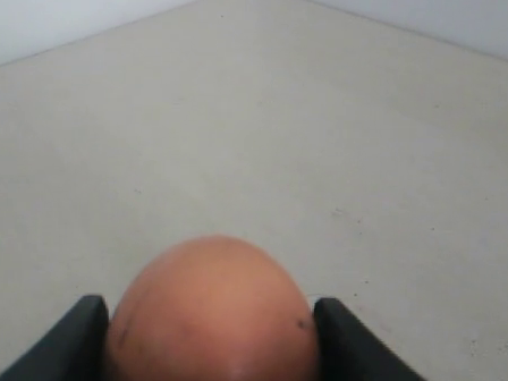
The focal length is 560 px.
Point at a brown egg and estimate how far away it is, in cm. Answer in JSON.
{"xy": [210, 364], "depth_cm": 8.6}
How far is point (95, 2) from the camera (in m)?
0.548
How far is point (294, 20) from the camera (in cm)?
52.4
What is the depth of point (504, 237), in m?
0.256
